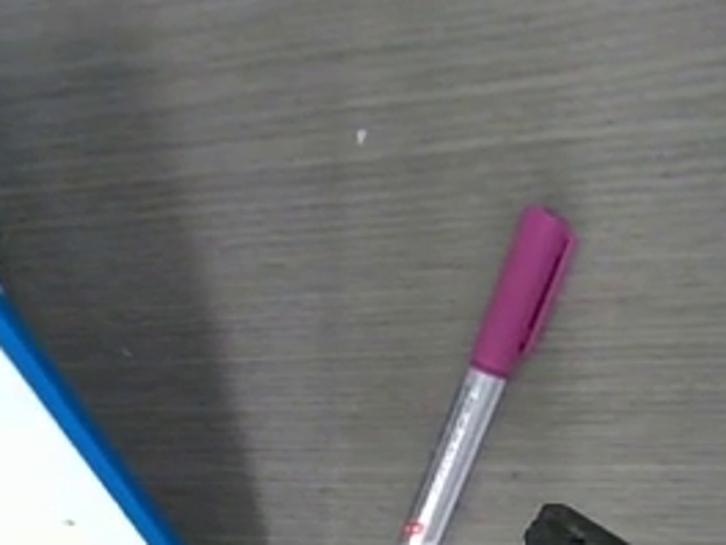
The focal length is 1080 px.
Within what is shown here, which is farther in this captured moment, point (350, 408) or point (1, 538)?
point (350, 408)

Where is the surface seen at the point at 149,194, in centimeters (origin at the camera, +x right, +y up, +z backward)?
(-6.2, 2.2, -31.0)

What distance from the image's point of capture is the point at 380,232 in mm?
294

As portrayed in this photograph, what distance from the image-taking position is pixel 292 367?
0.978 ft

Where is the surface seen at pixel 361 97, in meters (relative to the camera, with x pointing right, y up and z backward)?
(-0.001, 0.046, -0.296)

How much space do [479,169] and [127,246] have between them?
0.336ft

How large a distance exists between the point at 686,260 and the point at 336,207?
0.090 metres

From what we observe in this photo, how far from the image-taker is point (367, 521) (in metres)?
0.292

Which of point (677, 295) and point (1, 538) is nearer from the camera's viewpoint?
point (1, 538)

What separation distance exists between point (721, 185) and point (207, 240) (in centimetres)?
13.5

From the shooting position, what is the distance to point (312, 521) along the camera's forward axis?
295mm

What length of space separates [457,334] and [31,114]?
0.142m

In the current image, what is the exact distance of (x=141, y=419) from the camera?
0.308 meters

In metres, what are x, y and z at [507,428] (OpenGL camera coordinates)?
(0.037, -0.041, -0.284)

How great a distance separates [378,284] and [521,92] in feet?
0.201

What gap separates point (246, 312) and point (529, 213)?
0.268 feet

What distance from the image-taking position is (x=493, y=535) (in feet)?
0.930

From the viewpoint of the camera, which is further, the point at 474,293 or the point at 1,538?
the point at 474,293

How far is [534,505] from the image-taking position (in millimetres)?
281

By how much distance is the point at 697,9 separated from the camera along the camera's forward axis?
27.7 cm

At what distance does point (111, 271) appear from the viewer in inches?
12.27
